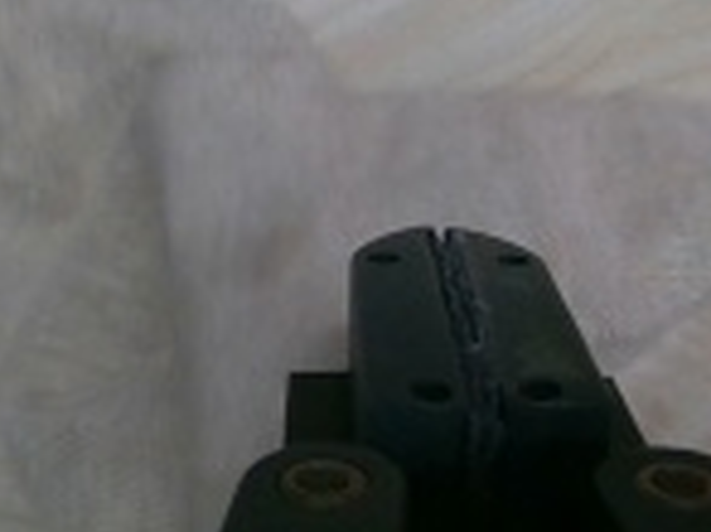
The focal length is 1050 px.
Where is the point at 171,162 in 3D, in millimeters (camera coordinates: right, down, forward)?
(-30, -17, 170)

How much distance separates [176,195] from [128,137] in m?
0.013

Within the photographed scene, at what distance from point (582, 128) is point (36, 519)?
110mm

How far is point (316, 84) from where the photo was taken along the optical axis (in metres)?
0.172

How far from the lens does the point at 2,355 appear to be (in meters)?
0.171

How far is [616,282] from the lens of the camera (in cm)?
17.0

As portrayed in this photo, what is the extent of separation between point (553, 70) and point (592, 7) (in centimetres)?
1.2

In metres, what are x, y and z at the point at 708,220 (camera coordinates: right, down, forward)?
(0.058, -0.008, 0.173)

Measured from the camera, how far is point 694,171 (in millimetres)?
173

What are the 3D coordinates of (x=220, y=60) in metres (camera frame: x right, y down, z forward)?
(-0.022, -0.033, 0.171)

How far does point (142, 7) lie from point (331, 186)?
4.3 centimetres

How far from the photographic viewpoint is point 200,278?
0.167 m

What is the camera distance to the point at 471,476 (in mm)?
83

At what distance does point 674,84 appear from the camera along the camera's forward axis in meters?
0.175

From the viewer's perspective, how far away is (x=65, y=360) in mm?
171

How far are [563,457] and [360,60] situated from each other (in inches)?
4.12

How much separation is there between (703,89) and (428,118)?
4.7 cm

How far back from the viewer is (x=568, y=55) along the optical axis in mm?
174
